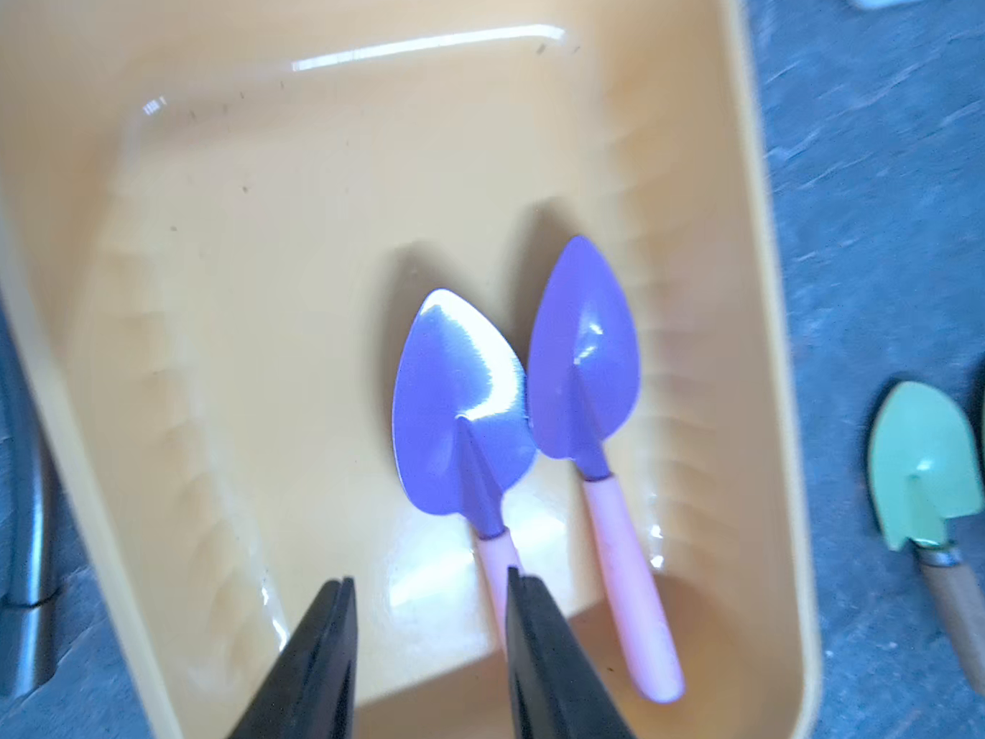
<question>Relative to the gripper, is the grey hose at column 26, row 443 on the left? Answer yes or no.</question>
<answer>yes</answer>
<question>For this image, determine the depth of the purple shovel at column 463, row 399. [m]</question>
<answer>0.225 metres</answer>
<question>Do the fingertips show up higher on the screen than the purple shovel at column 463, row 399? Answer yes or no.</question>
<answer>no</answer>
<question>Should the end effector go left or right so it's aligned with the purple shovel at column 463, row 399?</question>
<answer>right</answer>
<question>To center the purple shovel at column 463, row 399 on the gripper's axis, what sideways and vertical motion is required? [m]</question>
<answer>0.018 metres right; 0.037 metres down</answer>
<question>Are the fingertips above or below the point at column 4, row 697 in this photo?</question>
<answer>above</answer>
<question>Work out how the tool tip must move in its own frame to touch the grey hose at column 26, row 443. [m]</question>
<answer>0.154 metres left; 0.030 metres down; 0.087 metres forward</answer>
